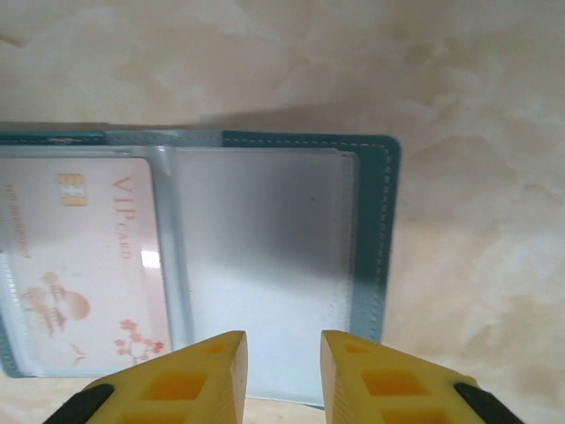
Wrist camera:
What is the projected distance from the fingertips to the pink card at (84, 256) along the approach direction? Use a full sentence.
Along the gripper's pointing direction, the pink card at (84, 256) lies ahead of the fingertips by 1.6 in.
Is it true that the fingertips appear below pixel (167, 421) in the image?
No.
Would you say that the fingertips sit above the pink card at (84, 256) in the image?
No.
